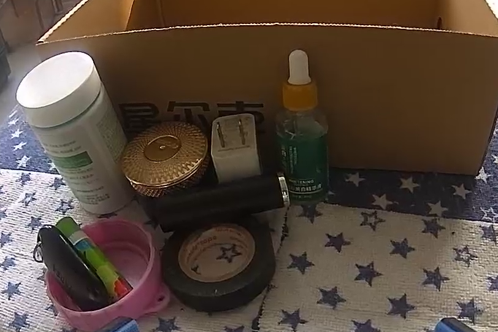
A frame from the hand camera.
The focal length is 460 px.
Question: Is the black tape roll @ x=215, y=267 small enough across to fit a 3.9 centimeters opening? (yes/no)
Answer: No

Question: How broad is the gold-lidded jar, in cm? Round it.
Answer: 6

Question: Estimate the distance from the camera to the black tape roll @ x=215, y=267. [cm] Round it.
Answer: 28

